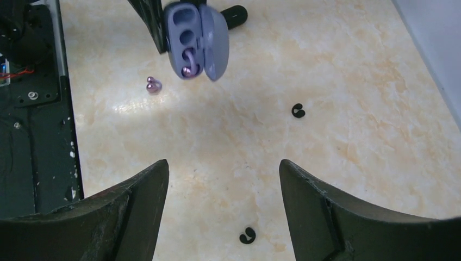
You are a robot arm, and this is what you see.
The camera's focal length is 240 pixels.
| sideways offset of the black earbud located at (300, 113) from fingertips (cm; use signs: + is right) | 13 |
| camera range to the black earbud located at (300, 113) (cm) | 43 |
